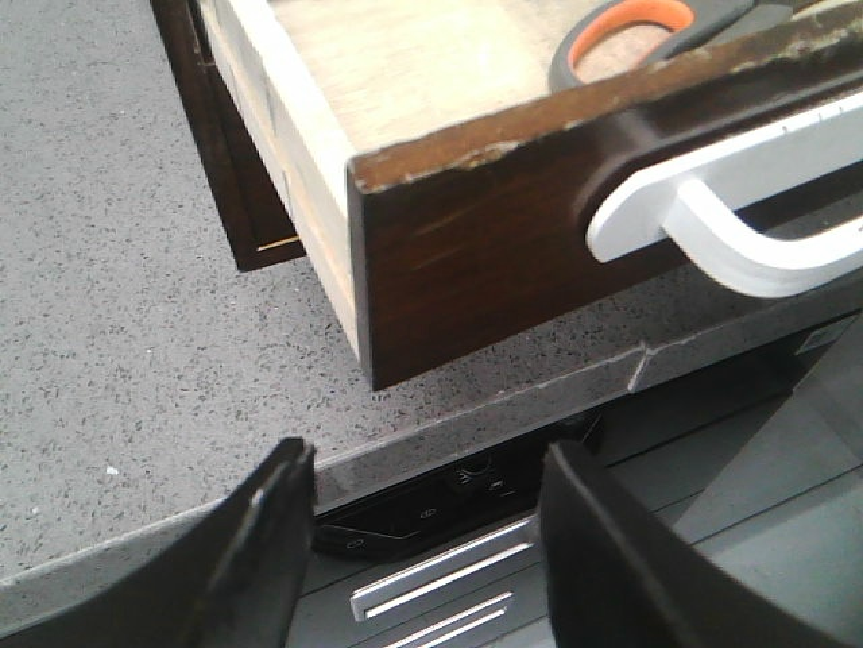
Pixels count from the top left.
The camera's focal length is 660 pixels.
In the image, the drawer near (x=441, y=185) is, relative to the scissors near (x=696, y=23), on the left.
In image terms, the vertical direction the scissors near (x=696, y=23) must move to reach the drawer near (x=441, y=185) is down.
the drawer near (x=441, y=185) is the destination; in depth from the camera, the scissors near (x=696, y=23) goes closer
